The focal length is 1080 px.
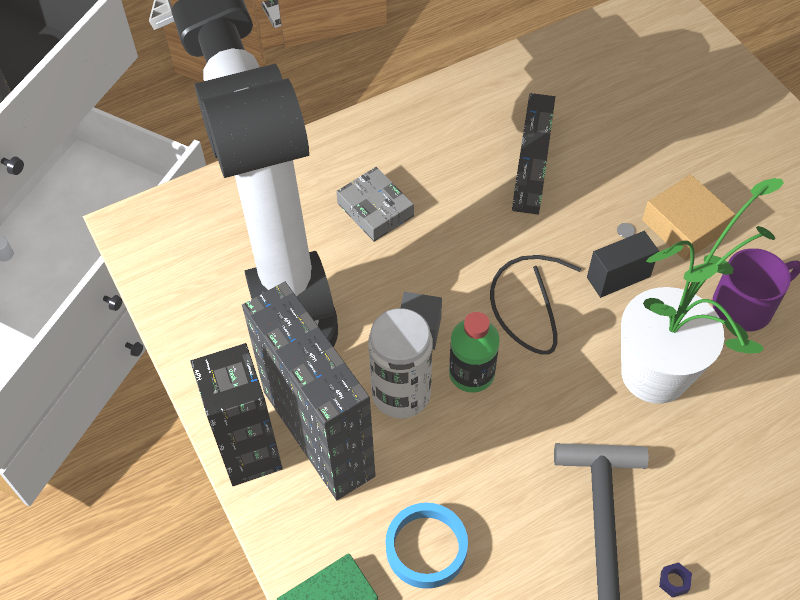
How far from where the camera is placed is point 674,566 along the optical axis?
1230 millimetres

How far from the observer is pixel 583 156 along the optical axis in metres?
1.57

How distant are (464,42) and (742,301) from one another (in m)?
1.50

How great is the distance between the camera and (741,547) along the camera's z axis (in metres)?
1.26

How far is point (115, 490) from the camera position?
81.12 inches

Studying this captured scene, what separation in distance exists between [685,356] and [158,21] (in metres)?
0.75

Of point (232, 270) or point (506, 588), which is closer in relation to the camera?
point (506, 588)

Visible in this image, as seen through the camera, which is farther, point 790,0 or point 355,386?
point 790,0

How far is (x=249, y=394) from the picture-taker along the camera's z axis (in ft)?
3.79

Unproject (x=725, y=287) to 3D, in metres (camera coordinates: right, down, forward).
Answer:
(0.418, -0.016, 1.381)

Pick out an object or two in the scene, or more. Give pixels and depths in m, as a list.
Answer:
- mug (755, 282): 1.446 m
- nut (681, 573): 1.233 m

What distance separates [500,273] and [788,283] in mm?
369

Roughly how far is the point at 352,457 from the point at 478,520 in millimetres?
178

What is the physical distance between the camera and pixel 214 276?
4.818 ft

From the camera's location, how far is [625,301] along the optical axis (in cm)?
144.1

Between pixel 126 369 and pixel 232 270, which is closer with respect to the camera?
pixel 232 270

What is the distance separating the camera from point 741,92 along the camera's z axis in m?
1.64

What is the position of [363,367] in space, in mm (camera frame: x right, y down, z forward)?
(-47, 87, 1391)
